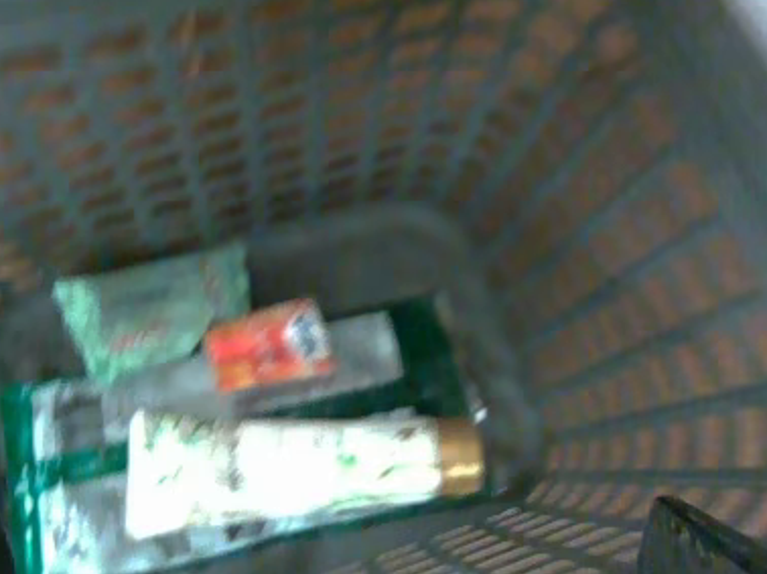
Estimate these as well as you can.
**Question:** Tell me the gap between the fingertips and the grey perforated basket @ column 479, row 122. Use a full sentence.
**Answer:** Measured at the fingertips, my distance to the grey perforated basket @ column 479, row 122 is 13.1 inches.

